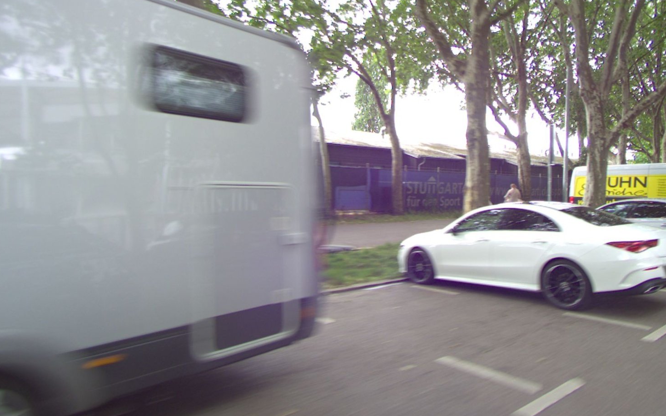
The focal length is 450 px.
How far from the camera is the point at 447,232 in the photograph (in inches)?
302

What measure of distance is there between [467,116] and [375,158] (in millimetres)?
15376

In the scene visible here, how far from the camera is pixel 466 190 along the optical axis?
11.3 meters

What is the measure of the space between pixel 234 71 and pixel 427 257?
549 cm

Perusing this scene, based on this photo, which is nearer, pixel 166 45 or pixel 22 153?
pixel 22 153

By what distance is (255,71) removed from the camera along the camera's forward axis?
3.45 meters

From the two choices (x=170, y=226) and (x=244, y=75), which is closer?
(x=170, y=226)

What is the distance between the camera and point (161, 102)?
3.00 m

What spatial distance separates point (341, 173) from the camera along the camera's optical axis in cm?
1867

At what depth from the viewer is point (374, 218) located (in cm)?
1789

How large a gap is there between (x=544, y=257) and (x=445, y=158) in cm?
2238

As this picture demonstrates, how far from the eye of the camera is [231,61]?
3.26m

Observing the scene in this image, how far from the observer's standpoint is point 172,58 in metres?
3.10

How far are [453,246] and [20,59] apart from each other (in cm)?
639

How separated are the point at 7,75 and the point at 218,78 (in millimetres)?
1269

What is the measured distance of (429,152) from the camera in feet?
90.0

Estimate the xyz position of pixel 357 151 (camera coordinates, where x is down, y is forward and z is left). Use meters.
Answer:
(-3.11, 25.63, -1.43)

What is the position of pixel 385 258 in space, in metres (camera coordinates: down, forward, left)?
(1.06, 9.84, -1.15)

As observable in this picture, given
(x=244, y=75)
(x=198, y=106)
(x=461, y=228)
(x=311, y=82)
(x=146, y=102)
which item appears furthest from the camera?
(x=461, y=228)

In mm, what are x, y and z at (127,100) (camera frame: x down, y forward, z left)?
(-634, 2810, 1247)

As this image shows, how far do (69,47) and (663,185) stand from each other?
18512 millimetres

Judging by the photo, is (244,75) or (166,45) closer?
(166,45)

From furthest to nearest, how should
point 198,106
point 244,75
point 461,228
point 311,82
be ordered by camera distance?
1. point 461,228
2. point 311,82
3. point 244,75
4. point 198,106
